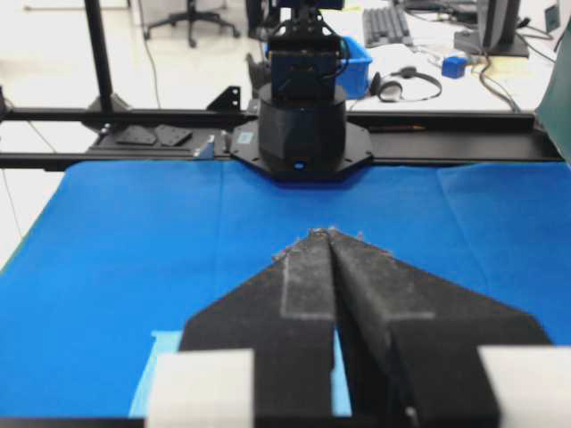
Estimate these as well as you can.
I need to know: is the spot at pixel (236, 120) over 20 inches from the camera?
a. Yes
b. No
a

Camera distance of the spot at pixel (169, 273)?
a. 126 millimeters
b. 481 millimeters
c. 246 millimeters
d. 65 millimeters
b

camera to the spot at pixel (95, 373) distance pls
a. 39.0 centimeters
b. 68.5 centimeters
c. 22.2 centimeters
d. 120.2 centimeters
a

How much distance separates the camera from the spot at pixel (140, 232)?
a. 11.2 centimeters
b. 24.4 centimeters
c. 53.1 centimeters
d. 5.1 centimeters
c

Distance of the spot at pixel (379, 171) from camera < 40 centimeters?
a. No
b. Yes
a

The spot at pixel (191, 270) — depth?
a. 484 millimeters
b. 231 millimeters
a

